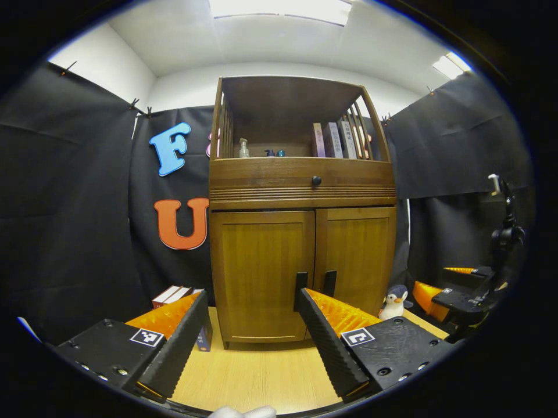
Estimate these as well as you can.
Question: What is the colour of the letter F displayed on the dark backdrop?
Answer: The letter F is blue.

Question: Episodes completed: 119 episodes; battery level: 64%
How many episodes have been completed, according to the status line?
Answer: A total of 119 episodes have been completed.

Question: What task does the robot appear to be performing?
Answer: The robot appears to be using its grippers to open or close the cabinet doors.

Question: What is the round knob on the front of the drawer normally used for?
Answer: It is normally used for pulling the drawer open.

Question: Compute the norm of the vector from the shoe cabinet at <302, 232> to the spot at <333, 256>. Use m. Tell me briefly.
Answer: Straight line: 0.118 metres.

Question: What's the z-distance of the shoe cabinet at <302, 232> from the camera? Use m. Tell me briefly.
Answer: Roughly 0.456 metres.

